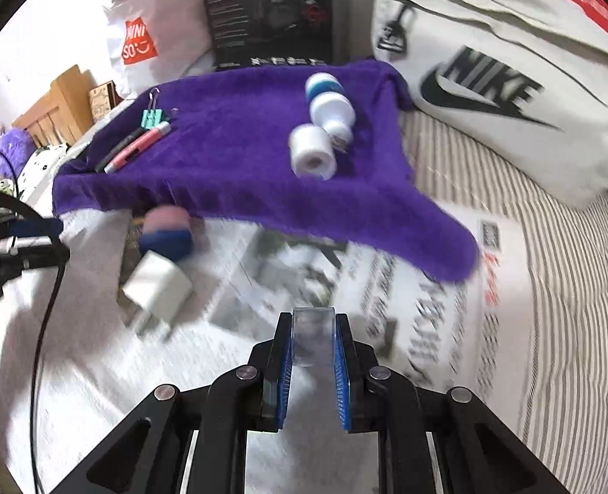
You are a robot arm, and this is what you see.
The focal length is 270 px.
Input: Which is nearer in depth, the spot at pixel 206,346 or the spot at pixel 160,414?
Output: spot at pixel 160,414
Input: Which is nearer in depth, the spot at pixel 472,251 or the spot at pixel 371,389?
Output: spot at pixel 371,389
Input: Which is nearer in depth, the spot at pixel 110,141 or the spot at pixel 347,116?
Output: spot at pixel 347,116
